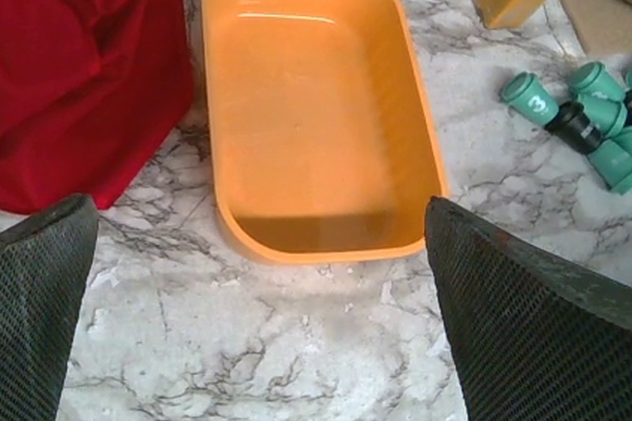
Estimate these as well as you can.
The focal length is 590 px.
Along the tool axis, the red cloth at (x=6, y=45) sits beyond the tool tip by 0.208 m.
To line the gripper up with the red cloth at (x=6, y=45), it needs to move 0.162 m to the left.
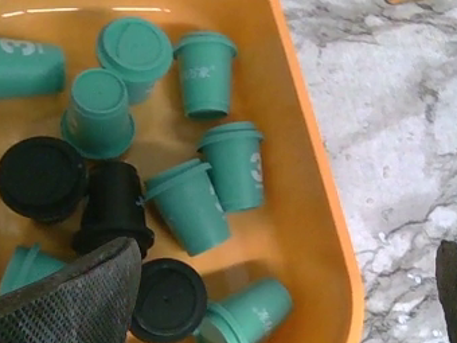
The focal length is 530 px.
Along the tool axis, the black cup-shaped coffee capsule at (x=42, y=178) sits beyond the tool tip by 0.062 m.
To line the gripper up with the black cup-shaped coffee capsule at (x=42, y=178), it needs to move 0.098 m to the left.
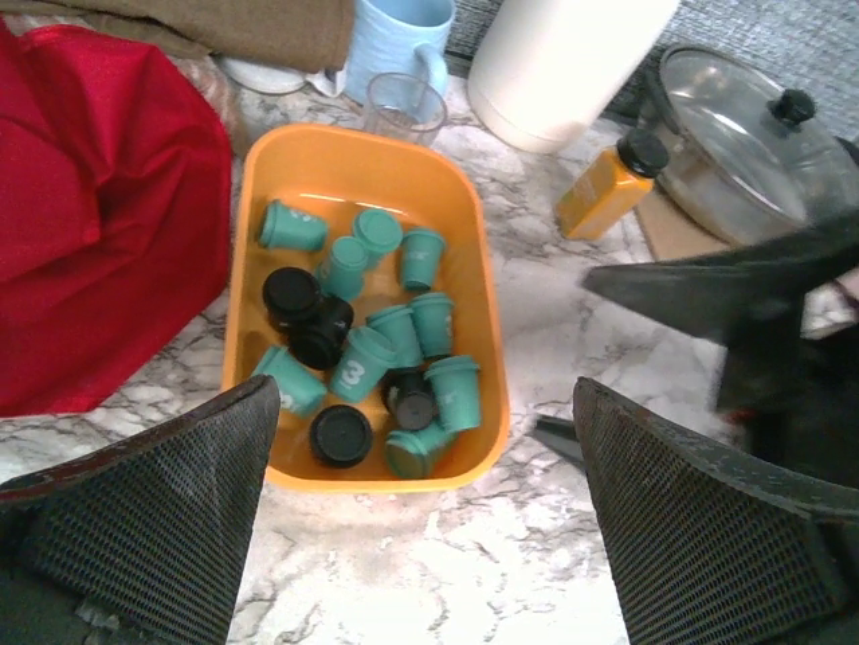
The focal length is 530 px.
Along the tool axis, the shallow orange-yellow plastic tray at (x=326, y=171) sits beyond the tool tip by 0.252 m.
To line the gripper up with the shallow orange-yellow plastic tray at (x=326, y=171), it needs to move 0.069 m to the left.
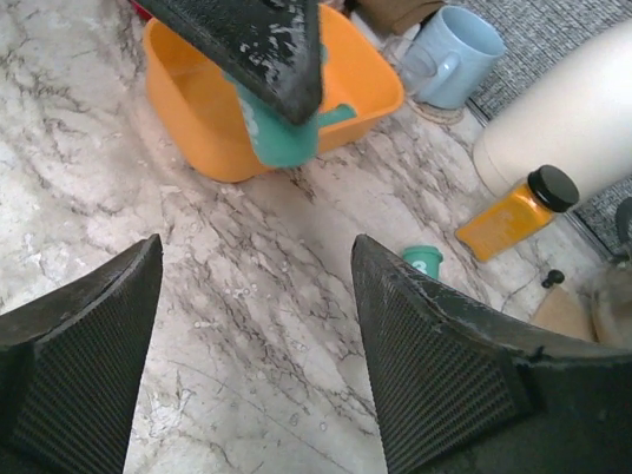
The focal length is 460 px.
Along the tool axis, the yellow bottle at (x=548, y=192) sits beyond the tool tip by 0.168 m.
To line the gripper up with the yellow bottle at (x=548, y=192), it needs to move 0.244 m to the right.
